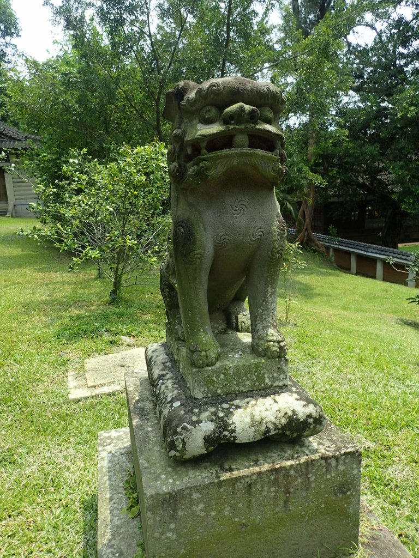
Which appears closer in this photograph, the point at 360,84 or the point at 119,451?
the point at 119,451

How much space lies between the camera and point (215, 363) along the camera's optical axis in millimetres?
1729

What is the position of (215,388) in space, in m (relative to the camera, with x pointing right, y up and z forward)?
(0.03, -0.47, 1.71)

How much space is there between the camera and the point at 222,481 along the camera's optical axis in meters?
1.54

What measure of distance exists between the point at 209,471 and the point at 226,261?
0.87 m

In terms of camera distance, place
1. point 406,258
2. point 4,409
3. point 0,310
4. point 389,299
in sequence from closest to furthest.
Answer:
point 4,409 → point 0,310 → point 389,299 → point 406,258

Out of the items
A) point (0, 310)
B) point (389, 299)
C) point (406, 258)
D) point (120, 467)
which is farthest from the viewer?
point (406, 258)

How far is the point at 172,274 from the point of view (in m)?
2.02

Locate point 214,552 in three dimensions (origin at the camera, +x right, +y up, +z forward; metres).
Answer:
(0.02, -1.09, 1.60)

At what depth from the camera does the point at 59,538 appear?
6.70 ft

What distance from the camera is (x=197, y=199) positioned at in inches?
67.4

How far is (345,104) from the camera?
14609 mm

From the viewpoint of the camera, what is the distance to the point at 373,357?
4.36 meters

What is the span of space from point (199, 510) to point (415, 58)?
16.4m

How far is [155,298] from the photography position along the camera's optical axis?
6.35m

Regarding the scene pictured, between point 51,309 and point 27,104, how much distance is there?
5.76 meters

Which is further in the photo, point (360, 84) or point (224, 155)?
point (360, 84)

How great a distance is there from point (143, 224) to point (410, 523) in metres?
4.55

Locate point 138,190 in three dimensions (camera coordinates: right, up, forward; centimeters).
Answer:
(-96, 119, 541)

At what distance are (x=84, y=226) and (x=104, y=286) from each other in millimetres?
1240

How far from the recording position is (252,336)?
1.85 metres

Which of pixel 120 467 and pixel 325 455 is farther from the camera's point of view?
pixel 120 467

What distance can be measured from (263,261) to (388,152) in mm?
13646
